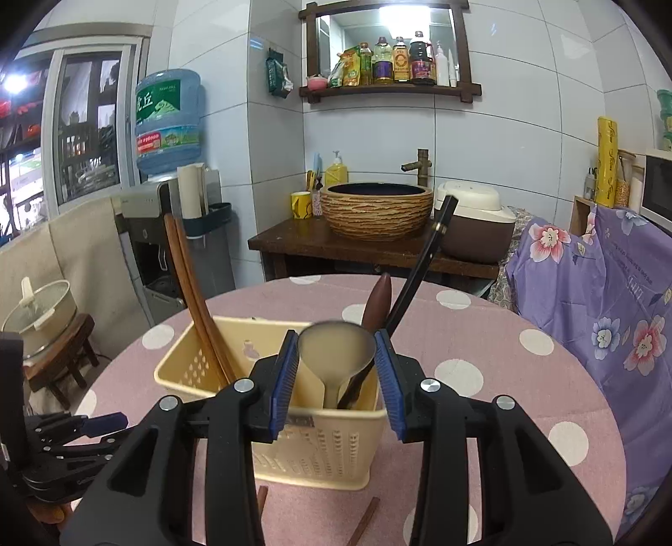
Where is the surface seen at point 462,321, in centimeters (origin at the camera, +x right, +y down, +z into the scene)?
(21.7, 8.6, 40.3)

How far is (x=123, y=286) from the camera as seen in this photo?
79.0 centimetres

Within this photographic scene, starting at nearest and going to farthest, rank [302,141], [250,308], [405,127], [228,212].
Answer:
1. [250,308]
2. [228,212]
3. [405,127]
4. [302,141]

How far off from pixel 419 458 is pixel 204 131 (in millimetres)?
1110

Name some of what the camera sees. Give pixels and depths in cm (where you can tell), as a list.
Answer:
- woven-pattern basin (376,210): 69.5 cm
- metal spoon (336,349): 11.7 cm
- brown wooden handle (378,303): 15.1 cm
- gold band (439,227)

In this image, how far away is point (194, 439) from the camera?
0.062m

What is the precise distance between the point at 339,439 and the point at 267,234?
841mm

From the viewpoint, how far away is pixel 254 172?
32.68 inches

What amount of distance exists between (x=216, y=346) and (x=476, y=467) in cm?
27.2

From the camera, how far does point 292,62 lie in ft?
2.795

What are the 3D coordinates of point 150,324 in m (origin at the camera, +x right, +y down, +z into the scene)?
(-0.848, 0.244, 0.940)

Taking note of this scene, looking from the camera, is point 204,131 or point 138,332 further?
point 138,332

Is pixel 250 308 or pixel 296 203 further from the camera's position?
pixel 296 203

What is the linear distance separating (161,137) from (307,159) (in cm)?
67.7

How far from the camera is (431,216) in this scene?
87.2 cm

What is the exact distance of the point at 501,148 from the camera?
2.668 feet

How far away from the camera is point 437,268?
25.75 inches

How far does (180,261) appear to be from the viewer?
0.162m
